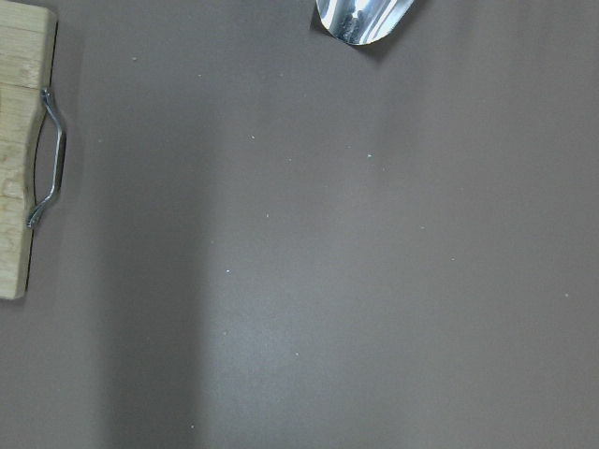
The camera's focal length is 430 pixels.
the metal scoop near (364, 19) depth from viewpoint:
358 mm
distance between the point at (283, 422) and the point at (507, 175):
303 mm
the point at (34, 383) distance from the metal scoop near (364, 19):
424 mm
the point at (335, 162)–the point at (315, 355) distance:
175 mm
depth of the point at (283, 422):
396 mm
